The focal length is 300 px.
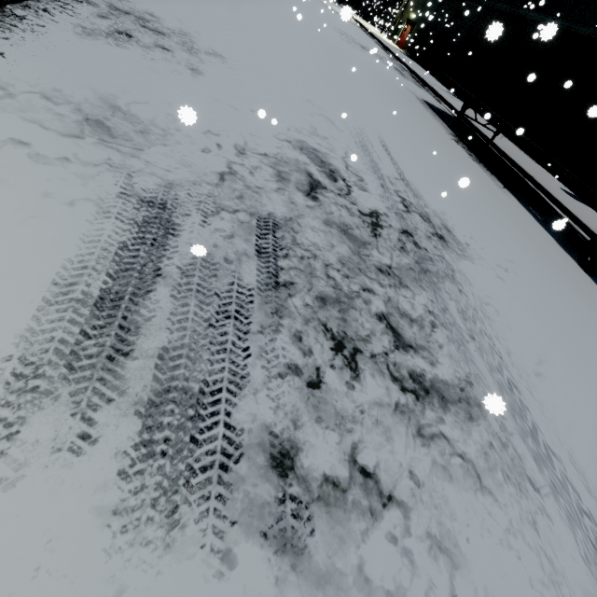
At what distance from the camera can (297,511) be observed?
5.34 ft

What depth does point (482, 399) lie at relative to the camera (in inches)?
111

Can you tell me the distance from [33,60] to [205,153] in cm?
202

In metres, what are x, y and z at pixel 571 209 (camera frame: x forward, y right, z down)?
(10.93, 9.99, -3.26)

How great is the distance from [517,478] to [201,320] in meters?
2.79

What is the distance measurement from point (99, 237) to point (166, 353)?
107cm

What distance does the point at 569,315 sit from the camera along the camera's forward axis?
510cm

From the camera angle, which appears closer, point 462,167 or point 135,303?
point 135,303

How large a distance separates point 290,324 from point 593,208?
1865cm

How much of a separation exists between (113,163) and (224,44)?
19.7 ft

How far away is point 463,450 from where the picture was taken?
93.1 inches

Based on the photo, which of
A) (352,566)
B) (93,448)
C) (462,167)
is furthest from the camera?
(462,167)

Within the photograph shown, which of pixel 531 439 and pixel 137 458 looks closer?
pixel 137 458

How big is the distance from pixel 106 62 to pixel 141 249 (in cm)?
341

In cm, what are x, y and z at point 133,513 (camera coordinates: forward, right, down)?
(136, -75, 98)

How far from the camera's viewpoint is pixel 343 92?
8.68 metres

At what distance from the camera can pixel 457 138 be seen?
12.2 metres

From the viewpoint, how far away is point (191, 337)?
2008 millimetres

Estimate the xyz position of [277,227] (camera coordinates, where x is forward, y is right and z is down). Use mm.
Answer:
(3182, -224, -761)

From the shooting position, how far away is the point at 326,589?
4.84 ft

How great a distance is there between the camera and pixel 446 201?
622cm

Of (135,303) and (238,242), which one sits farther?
(238,242)

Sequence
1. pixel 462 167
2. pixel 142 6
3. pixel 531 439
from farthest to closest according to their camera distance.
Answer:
pixel 462 167, pixel 142 6, pixel 531 439
